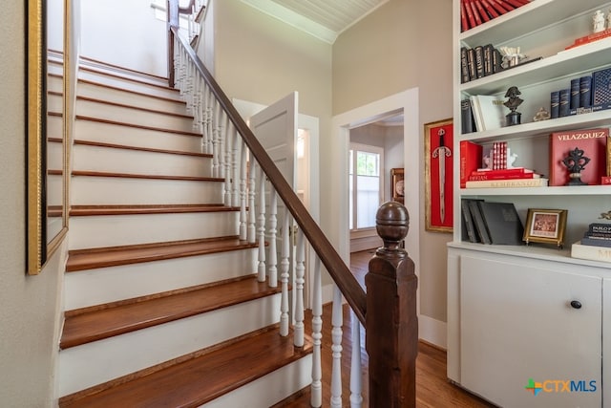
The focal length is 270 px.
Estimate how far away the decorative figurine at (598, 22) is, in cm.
135.8
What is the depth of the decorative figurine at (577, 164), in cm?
140.2
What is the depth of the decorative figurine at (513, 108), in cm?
162.3
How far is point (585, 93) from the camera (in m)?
1.364
